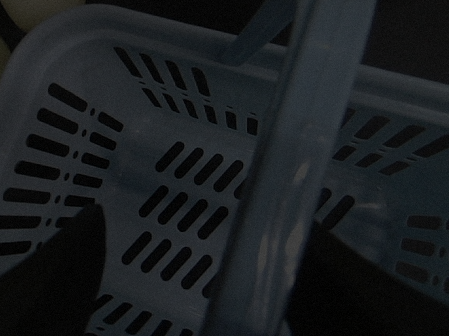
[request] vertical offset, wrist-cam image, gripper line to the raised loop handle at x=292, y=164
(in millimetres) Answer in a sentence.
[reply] For the arm to point straight at the raised loop handle at x=292, y=164, its up/down shift in the gripper's own frame is 35 mm up.
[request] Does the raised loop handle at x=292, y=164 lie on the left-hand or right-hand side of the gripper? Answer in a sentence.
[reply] The raised loop handle at x=292, y=164 lies to the gripper's right.
